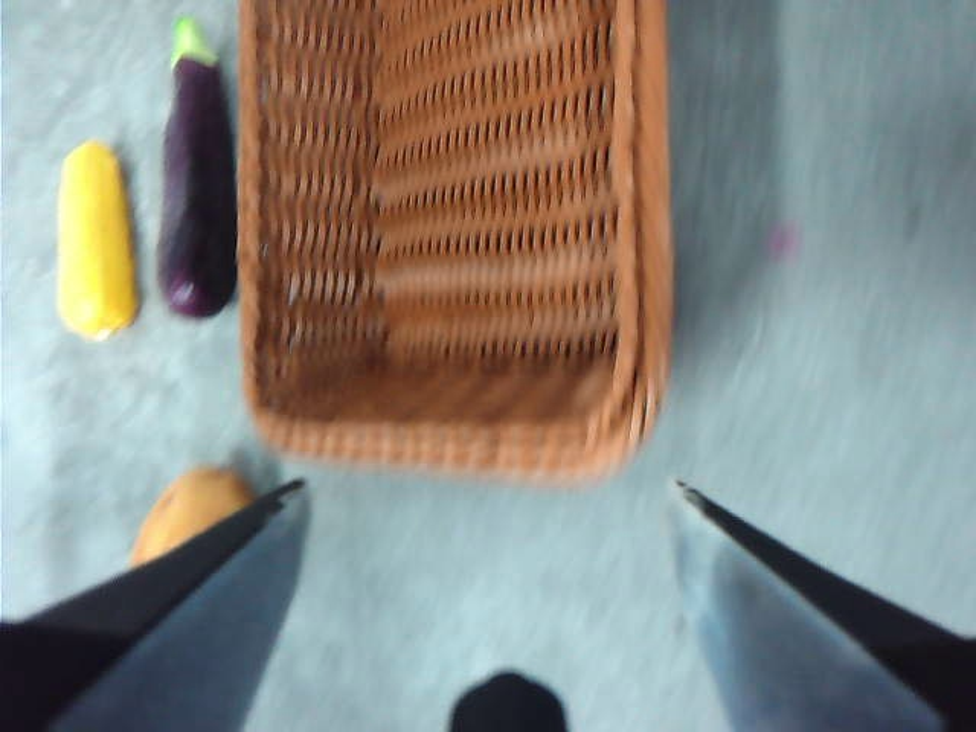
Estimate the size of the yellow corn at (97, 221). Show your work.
True size ≈ 13.7 cm
Opposite edges: (97, 144), (97, 339)
Apparent size = 339 - 144 = 195 px
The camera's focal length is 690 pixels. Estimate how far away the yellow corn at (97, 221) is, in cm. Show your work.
Distance from the camera = focal length * true size / apparent size = 690 * 13.7 / 195 = 48.5 cm
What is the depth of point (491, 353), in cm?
28.9
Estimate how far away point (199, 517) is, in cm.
35.7
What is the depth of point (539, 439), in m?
0.210
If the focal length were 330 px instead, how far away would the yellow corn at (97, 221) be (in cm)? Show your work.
Distance from the camera = focal length * true size / apparent size = 330 * 13.7 / 195 = 23.2 cm
